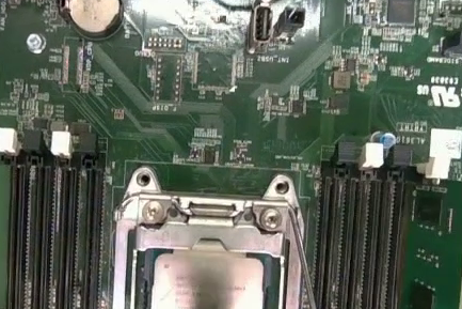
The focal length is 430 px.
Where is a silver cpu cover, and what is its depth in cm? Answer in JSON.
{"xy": [193, 256], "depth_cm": 16.5}
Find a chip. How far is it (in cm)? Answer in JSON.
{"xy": [401, 5], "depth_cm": 16.9}
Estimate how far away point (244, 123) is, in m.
0.171
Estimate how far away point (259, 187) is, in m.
0.172
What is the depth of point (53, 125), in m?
0.169
